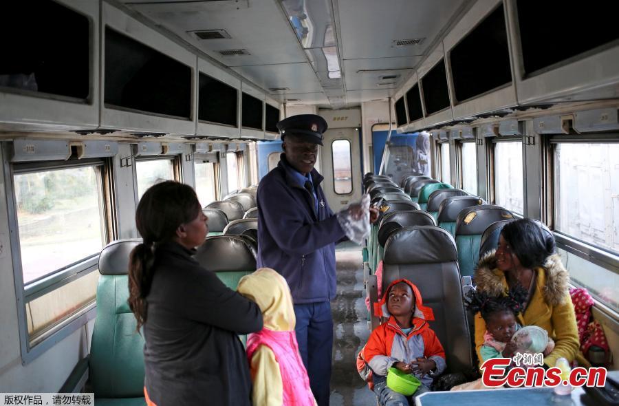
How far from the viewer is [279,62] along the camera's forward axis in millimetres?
5297

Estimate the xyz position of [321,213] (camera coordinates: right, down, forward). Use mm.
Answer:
(65, 57, 2826)

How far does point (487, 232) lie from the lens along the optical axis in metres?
3.97

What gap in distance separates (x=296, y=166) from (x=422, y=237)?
1.19 meters

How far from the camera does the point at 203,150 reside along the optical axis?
23.4 ft

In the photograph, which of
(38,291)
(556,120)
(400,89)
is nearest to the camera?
(38,291)

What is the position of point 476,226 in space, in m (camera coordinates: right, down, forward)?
(1.56, 0.22, 4.91)

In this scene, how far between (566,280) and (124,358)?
2.66 metres

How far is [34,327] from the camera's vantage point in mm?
3250

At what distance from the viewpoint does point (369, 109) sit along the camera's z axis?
11.6 metres

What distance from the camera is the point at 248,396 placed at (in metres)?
1.77

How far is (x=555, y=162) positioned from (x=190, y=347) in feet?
13.3

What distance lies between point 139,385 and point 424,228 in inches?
82.0

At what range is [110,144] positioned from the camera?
14.0ft

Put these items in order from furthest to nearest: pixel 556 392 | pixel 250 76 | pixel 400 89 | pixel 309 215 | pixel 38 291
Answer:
pixel 400 89
pixel 250 76
pixel 38 291
pixel 309 215
pixel 556 392

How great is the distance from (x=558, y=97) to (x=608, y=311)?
175cm

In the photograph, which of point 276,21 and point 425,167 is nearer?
point 276,21

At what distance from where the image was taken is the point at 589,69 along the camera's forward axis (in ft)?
5.91

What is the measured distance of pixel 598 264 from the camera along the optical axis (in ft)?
12.1

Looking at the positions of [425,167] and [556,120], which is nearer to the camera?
[556,120]

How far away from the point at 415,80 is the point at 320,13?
329cm

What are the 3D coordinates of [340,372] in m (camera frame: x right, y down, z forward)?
(0.28, 1.54, 4.79)

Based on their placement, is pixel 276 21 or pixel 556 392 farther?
pixel 276 21
